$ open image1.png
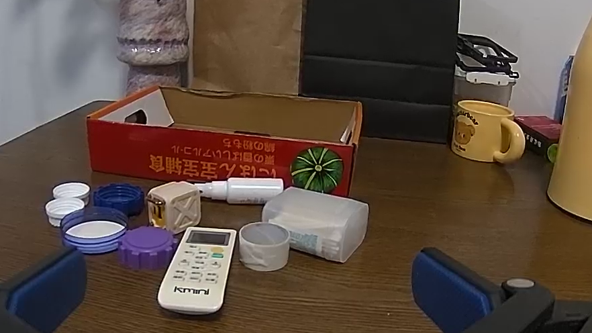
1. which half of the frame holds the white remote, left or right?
left
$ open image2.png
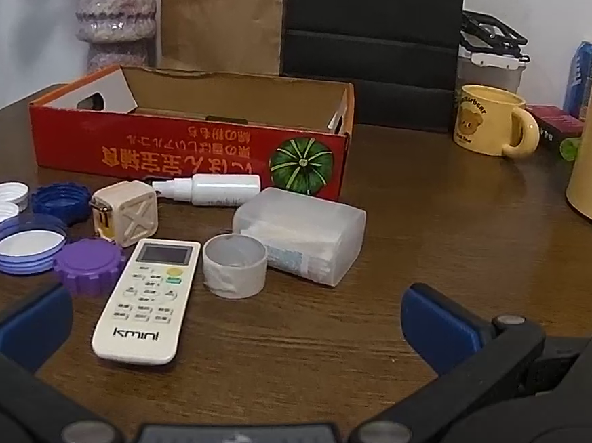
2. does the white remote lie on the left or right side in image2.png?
left
